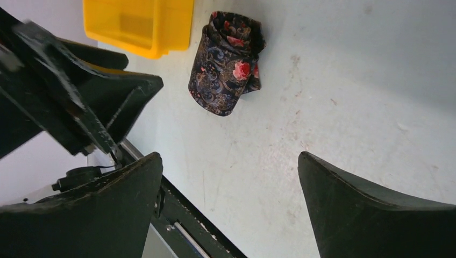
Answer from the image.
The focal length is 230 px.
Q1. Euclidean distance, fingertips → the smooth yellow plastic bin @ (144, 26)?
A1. 34 cm.

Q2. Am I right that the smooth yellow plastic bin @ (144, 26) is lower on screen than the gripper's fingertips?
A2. No.

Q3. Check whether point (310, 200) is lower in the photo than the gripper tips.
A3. Yes.

